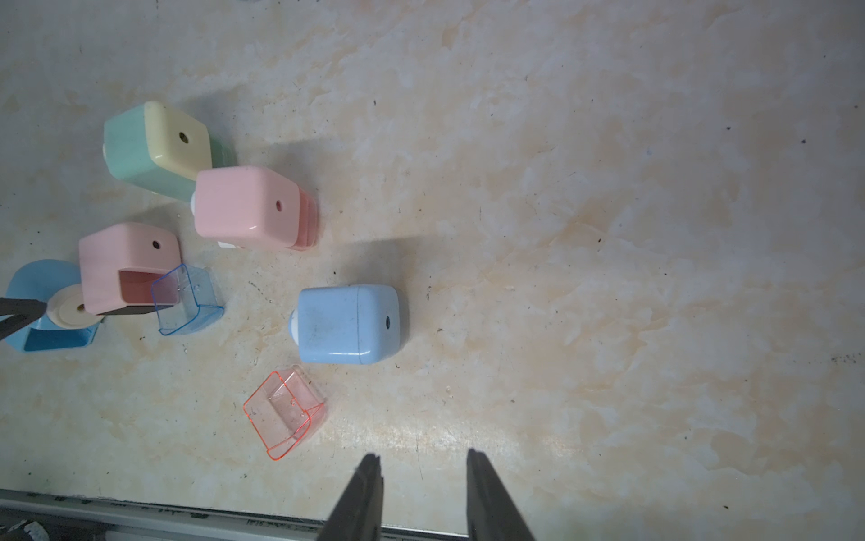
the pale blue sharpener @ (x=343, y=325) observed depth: 212 mm
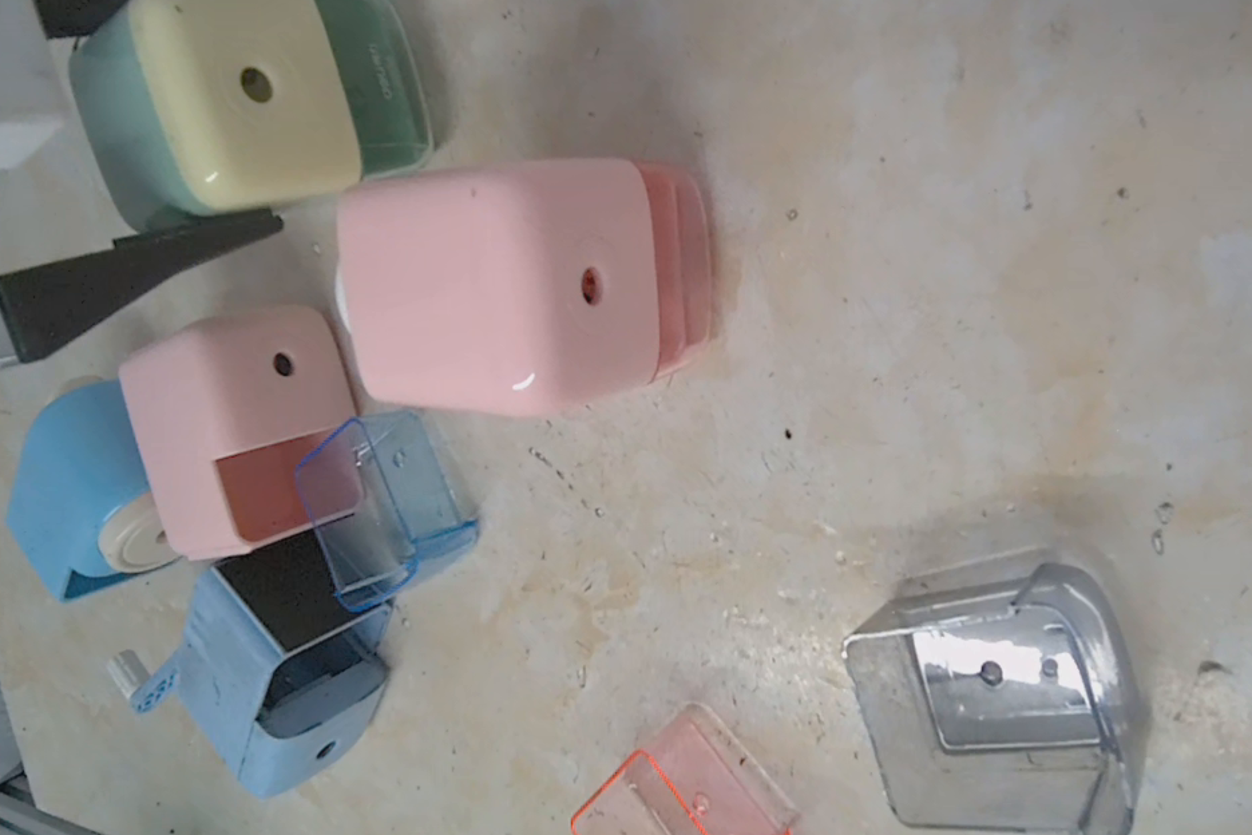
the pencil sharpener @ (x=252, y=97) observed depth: 237 mm
